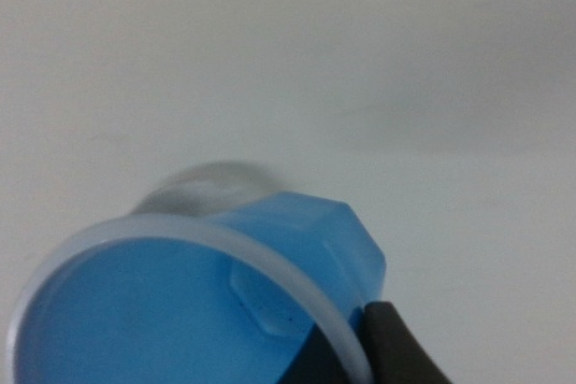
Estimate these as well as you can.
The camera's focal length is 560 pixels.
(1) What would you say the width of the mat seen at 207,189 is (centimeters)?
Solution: 2.2 cm
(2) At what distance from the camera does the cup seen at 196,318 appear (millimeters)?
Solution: 179 mm
